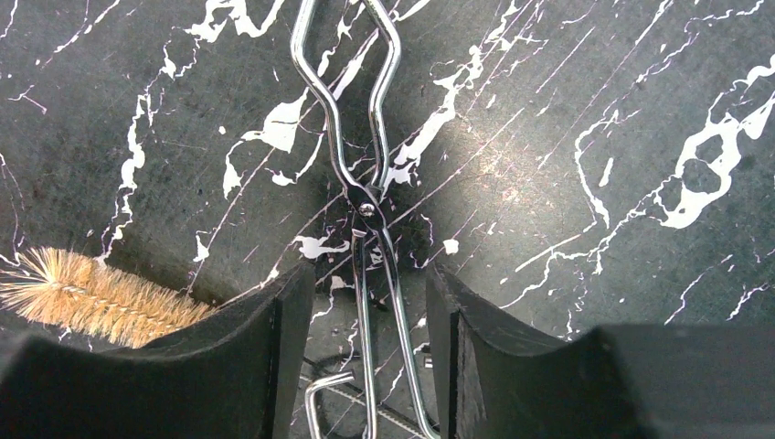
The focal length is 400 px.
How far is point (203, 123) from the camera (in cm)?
14.9
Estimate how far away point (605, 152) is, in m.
0.147
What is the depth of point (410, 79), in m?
0.142
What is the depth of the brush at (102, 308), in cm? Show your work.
Real size ≈ 2.8 cm
Endpoints: (95, 335), (114, 268)
Size in the image = √((114 - 95)² + (335 - 268)²) = 70 px
Distance = focal length × real size / size in the image = 400 × 2.8 / 70 = 16.0 cm
